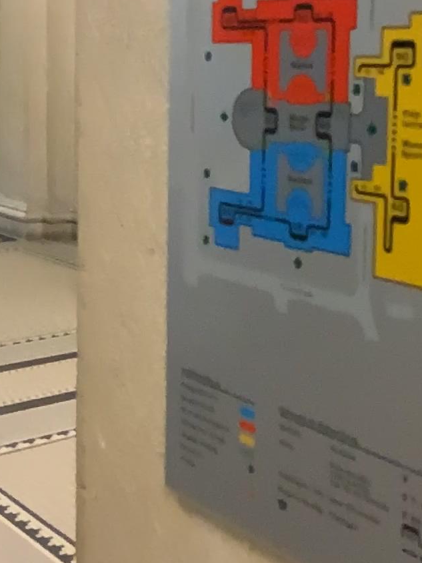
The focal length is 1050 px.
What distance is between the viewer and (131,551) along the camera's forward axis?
4.03ft

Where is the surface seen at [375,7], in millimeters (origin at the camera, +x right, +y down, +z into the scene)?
(128, -214, 800)

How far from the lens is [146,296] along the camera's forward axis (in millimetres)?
1134

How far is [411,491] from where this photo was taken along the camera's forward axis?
32.9 inches

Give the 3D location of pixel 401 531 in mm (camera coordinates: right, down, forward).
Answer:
(151, 197, 850)

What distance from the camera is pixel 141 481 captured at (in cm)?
119

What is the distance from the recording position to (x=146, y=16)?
1073mm

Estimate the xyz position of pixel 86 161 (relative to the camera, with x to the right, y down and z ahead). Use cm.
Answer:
(-14, -14, 122)

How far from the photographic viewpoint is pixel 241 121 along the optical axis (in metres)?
0.95

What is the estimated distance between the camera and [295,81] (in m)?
0.88

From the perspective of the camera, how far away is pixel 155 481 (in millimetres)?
1161

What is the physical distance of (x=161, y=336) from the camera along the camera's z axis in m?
1.11
